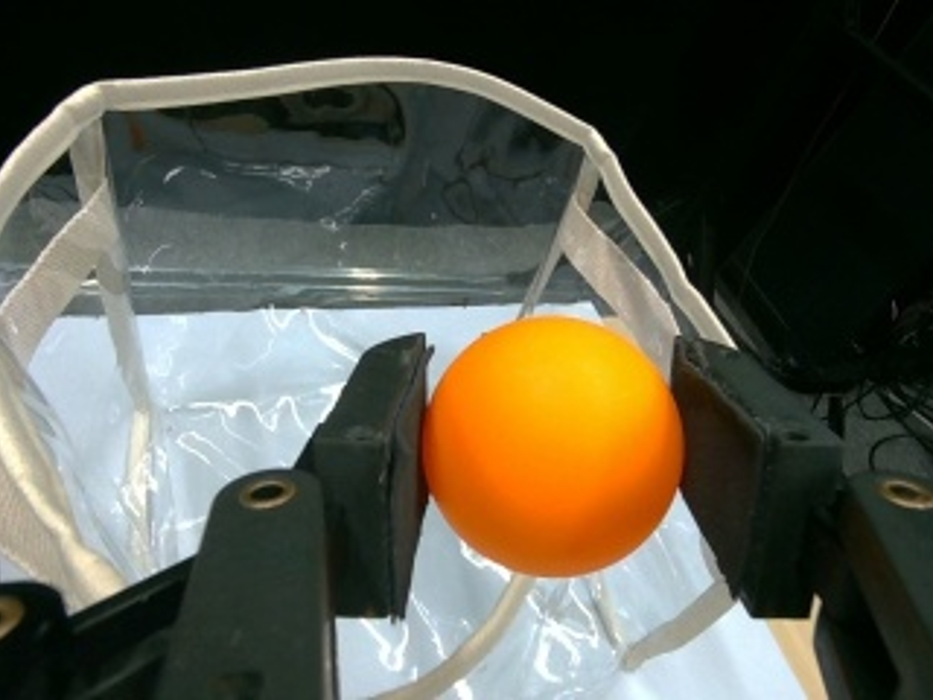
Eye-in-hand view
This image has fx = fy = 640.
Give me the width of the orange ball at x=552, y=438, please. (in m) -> 0.036 m, roughly.
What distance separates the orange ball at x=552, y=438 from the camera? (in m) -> It's 0.082 m away.
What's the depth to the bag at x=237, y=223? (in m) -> The bag at x=237, y=223 sits about 0.327 m away.
